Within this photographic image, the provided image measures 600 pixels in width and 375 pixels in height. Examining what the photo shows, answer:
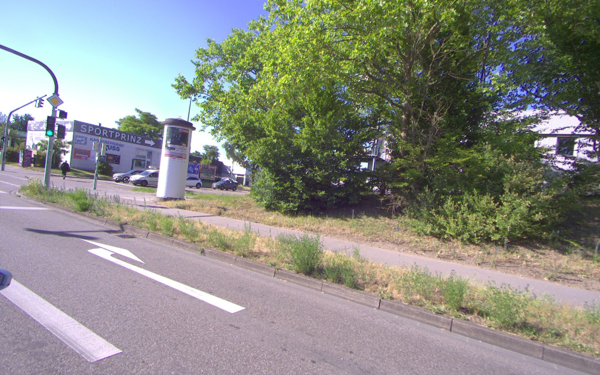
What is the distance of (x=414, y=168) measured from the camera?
10506 millimetres

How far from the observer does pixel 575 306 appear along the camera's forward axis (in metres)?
5.31

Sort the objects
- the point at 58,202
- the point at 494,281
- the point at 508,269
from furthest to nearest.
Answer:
the point at 58,202
the point at 508,269
the point at 494,281

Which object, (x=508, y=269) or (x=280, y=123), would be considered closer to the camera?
(x=508, y=269)

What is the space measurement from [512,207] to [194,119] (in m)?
19.1

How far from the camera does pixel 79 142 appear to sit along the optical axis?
4071 cm

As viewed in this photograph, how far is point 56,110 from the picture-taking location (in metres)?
15.4

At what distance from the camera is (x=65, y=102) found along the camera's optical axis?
43.8 feet

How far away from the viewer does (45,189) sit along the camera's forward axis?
1280 centimetres

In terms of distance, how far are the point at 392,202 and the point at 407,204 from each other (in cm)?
116

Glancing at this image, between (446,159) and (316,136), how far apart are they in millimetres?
4304

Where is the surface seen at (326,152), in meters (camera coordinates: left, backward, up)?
(-0.89, -11.03, 1.49)

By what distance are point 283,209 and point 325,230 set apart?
8.10 feet

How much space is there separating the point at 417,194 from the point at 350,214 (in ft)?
8.83

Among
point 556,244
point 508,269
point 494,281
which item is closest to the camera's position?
point 494,281

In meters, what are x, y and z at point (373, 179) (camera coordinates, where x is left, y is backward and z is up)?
(-3.49, -14.89, 0.76)

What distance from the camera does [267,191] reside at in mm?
13591

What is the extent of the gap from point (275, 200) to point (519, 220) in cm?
811

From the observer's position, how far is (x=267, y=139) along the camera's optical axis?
13.6 m

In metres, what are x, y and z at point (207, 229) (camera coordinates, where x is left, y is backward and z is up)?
(2.49, -8.19, -0.86)

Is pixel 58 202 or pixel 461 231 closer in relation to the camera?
pixel 461 231

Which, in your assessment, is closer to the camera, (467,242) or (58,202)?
(467,242)

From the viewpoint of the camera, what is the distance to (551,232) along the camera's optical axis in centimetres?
875
